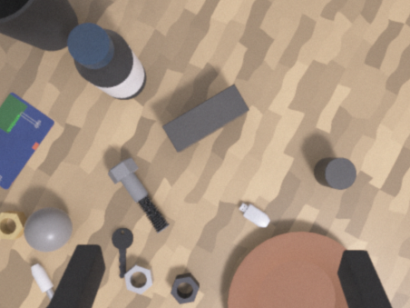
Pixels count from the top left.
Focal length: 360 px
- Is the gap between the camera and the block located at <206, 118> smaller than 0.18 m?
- No
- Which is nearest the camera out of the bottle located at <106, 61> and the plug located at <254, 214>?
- It looks like the bottle is nearer.
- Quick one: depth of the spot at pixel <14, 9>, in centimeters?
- The depth is 35.5 cm.
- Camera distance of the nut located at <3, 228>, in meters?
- About 0.368 m.
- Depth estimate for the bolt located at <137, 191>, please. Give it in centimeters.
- That's 35.4 cm.
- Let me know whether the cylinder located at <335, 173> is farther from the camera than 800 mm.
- No
